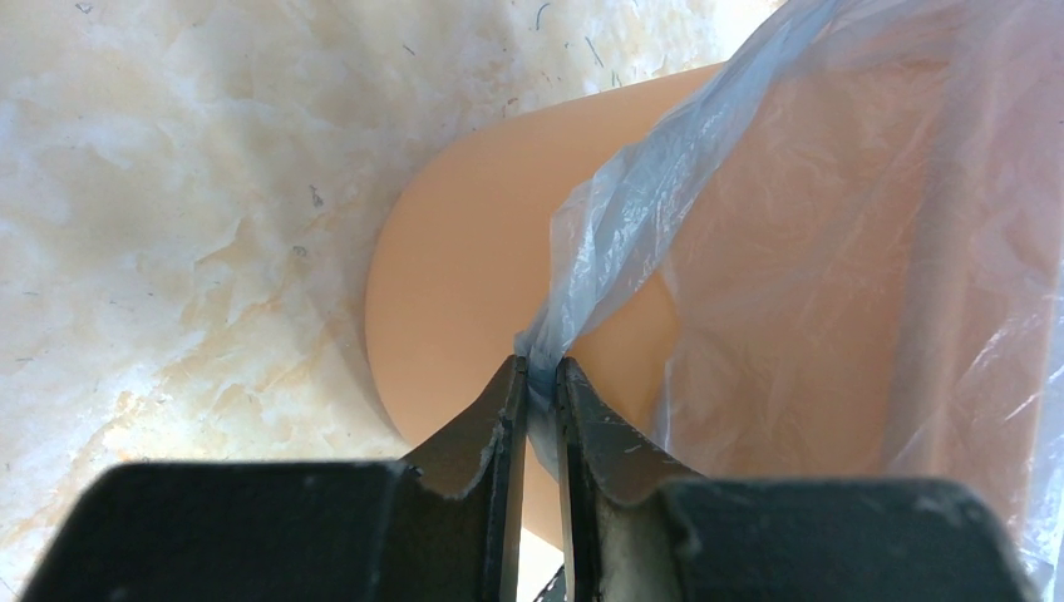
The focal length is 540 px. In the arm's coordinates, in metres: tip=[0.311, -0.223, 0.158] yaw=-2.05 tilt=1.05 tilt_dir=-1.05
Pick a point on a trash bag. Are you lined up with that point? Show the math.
Trash bag: at (832, 200)
Where the gripper would land if it went straight down: (541, 371)
Gap right in the image ≈ 0.048 m
Gap up in the image ≈ 0.046 m
Image right, in the arm's axes = (cos(yaw), sin(yaw)) = (cos(-2.05), sin(-2.05)) = (-0.461, -0.887)
Image up, in the arm's axes = (-sin(yaw), cos(yaw)) = (0.887, -0.461)
Move = gap right × image right + gap up × image up = 0.048 × (-0.461, -0.887) + 0.046 × (0.887, -0.461) = (0.019, -0.064) m
New position = tip + move = (0.311, -0.223) + (0.019, -0.064) = (0.330, -0.287) m
Distance to move = √(0.019² + (-0.064)²) = 0.067 m
Lined up (within 0.02 m)? 0.067 ≥ 0.02, so no
